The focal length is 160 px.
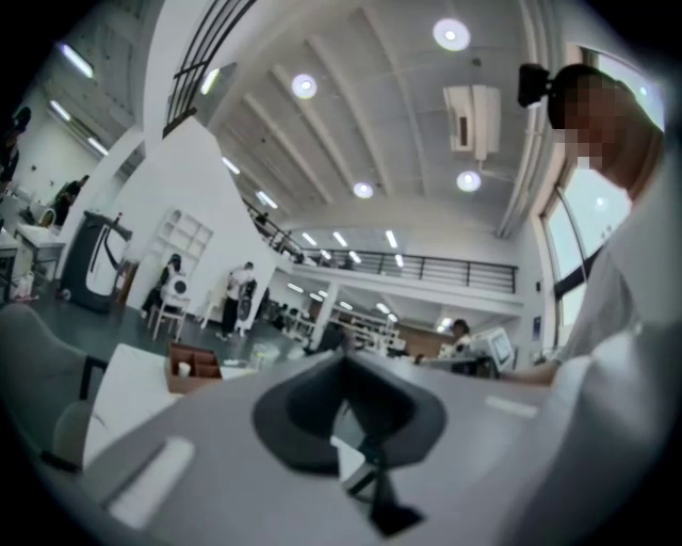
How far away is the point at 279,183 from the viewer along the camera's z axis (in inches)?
269.27

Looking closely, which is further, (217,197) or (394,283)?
(394,283)

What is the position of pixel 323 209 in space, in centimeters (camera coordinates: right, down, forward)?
(-84.5, -303.3, 730.4)

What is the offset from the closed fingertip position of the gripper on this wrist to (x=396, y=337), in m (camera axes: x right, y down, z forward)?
(2.993, 3.413, 7.958)

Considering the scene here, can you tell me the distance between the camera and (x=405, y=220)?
16.715 ft

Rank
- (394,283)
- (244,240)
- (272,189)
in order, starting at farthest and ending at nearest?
(272,189) > (394,283) > (244,240)

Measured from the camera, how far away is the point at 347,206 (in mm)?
6601

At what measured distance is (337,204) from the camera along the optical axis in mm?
6994

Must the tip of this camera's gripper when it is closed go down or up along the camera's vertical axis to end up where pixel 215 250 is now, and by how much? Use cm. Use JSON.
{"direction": "up", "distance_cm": 54.1}

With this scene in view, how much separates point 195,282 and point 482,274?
21.873 feet

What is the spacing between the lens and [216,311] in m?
3.061

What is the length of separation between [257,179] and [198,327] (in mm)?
7045

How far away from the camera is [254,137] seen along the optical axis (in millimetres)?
4601

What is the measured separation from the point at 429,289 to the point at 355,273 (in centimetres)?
222.4

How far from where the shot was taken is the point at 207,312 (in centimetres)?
253.5

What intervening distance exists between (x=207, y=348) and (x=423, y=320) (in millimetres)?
8757

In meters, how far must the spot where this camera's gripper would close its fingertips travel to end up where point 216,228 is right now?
3.871

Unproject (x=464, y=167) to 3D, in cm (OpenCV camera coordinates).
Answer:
(352.9, -303.3, 345.4)

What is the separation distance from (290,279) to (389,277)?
525.1 centimetres

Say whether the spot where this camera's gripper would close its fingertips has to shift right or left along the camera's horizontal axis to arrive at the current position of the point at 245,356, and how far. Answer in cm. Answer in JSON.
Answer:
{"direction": "left", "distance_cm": 162.6}

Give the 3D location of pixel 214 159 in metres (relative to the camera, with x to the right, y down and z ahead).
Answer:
(-2.663, -2.404, 2.432)

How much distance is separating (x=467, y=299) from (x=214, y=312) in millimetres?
5828

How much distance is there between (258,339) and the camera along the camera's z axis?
139.90 inches

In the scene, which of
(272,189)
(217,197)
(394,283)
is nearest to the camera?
(217,197)

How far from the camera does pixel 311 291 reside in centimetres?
808.6

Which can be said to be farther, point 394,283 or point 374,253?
point 374,253
